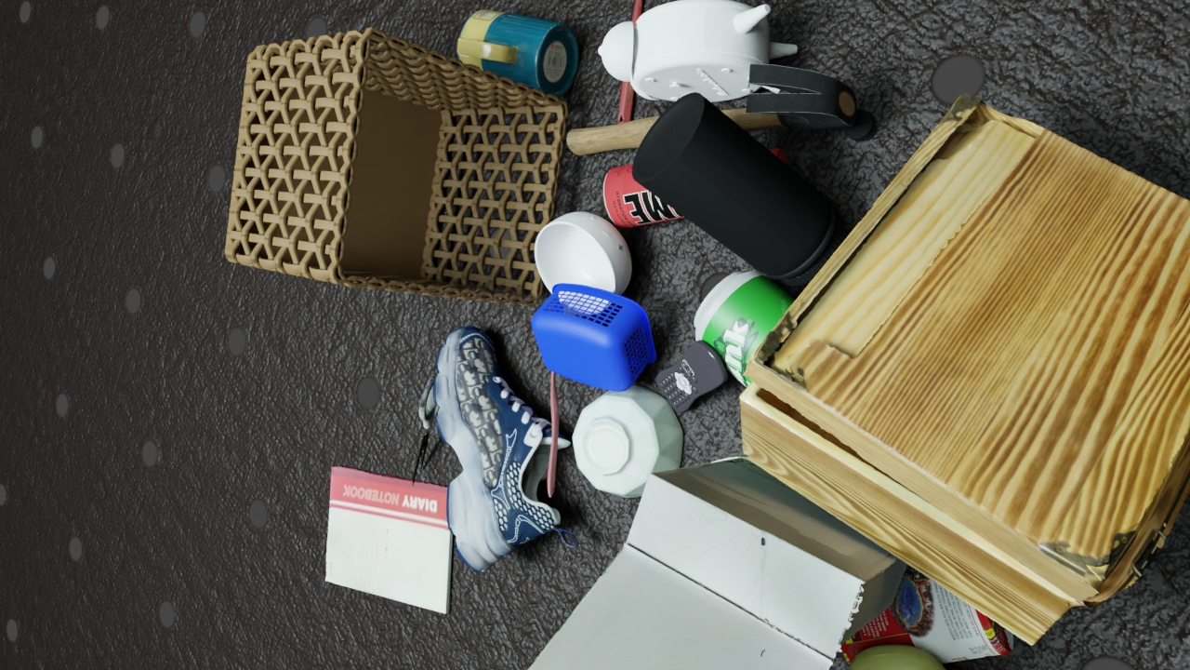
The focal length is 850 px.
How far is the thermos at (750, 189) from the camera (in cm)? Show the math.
Edges: (651, 127), (825, 261)
True size across the line of sight ≈ 18.9 cm
Size in the image = √((825 − 651)² + (261 − 127)²) = 220 px
Distance = focal length × true size ÷ size in the image = 850 × 18.9 ÷ 220 = 73.0 cm
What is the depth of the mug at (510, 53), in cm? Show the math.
Edges: (462, 27), (577, 69)
True size across the line of sight ≈ 13.1 cm
Size in the image = √((577 − 462)² + (69 − 27)²) = 122 px
Distance = focal length × true size ÷ size in the image = 850 × 13.1 ÷ 122 = 91.3 cm
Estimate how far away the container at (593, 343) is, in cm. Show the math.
Edges: (533, 335), (652, 335)
True size across the line of sight ≈ 11.9 cm
Size in the image = 652 − 533 = 119 px
Distance = focal length × true size ÷ size in the image = 850 × 11.9 ÷ 119 = 85.0 cm
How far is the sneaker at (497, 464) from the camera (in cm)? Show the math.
Edges: (460, 326), (517, 547)
True size across the line of sight ≈ 24.7 cm
Size in the image = √((517 − 460)² + (547 − 326)²) = 228 px
Distance = focal length × true size ÷ size in the image = 850 × 24.7 ÷ 228 = 92.1 cm
